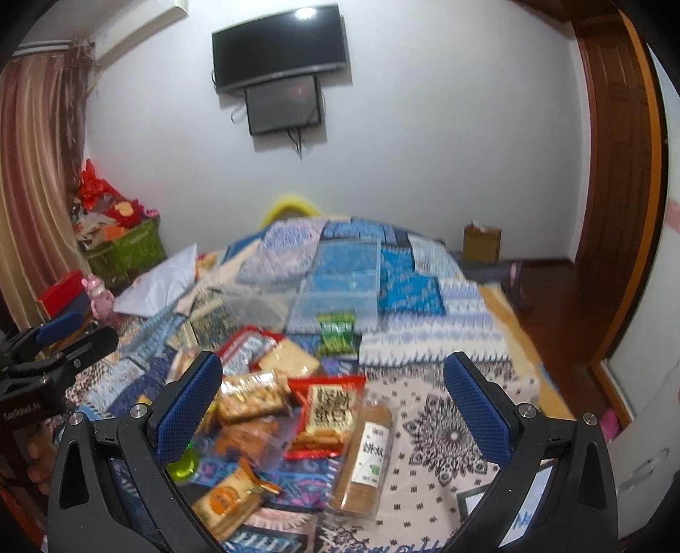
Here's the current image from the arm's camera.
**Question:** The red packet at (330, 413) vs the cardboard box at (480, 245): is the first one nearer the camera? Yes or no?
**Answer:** yes

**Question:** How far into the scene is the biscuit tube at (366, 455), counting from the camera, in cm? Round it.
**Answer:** 19 centimetres

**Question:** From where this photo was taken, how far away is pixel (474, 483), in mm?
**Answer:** 157 millimetres

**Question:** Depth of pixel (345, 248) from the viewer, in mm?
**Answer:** 616 millimetres

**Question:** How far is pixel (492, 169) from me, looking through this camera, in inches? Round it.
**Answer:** 49 inches

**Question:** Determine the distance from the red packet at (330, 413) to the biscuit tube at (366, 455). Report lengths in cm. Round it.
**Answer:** 7 centimetres

